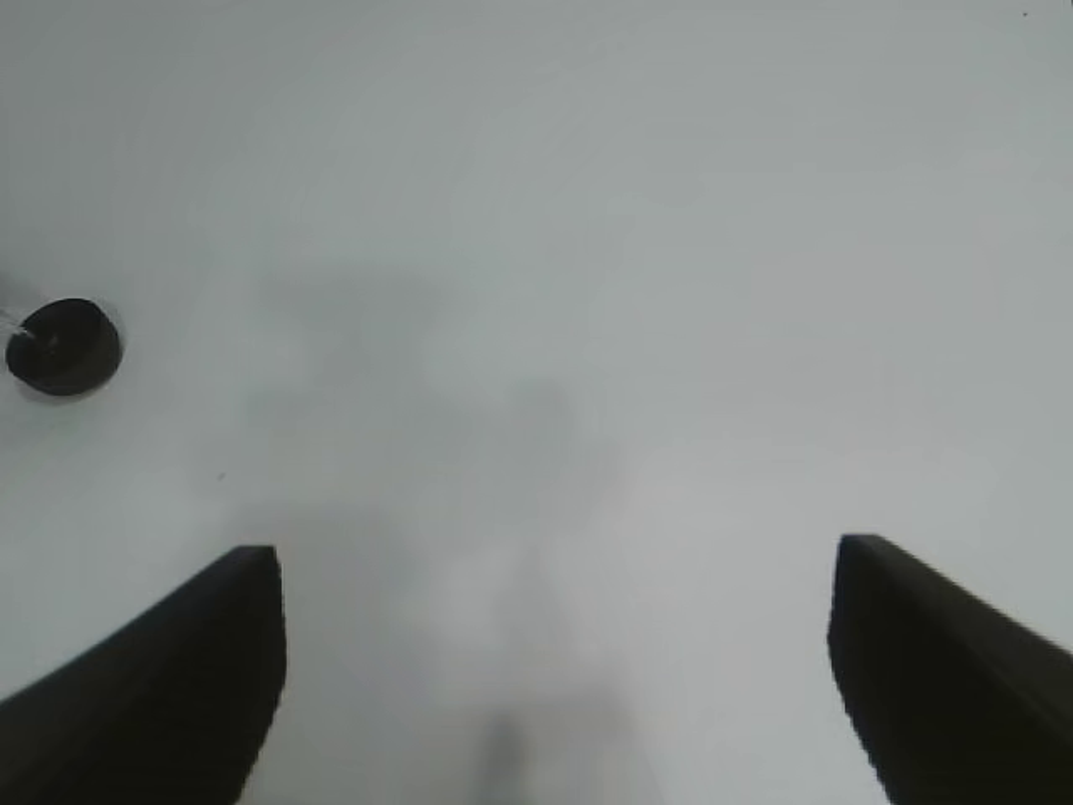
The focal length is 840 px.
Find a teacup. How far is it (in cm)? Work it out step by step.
Pixel: (64, 347)
Edges: (29, 386), (103, 312)
Size in the image = sqrt((103 - 29)^2 + (386 - 312)^2) = 105 px
Physical size ≈ 4.6 cm
Depth = focal length * physical size / size in the image = 840 * 4.6 / 105 = 36.8 cm
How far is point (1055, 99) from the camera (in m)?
0.462
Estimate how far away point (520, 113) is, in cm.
47.8
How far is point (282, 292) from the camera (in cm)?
42.2
